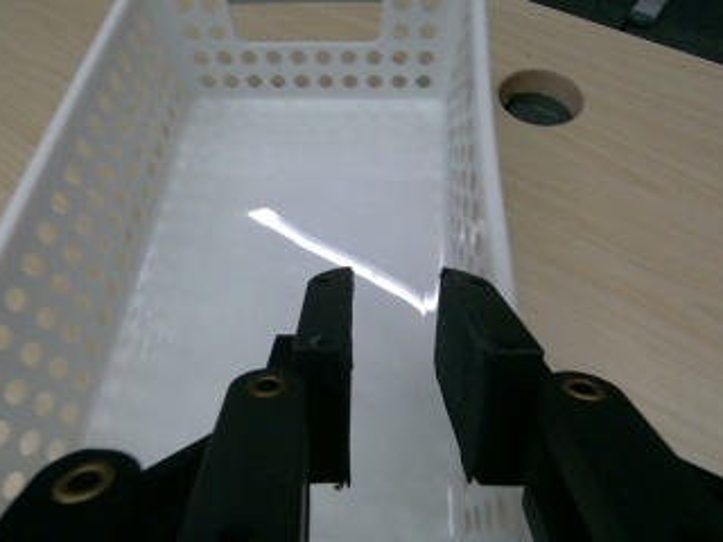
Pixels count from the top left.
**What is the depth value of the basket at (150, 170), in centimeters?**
25.3 cm.

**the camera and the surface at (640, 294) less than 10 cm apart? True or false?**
False.

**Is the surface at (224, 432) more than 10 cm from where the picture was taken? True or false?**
False.

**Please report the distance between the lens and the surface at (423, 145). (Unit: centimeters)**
27.8 cm.

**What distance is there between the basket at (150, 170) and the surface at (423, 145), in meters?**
0.148 m.

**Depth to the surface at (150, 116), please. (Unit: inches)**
10.0 in.

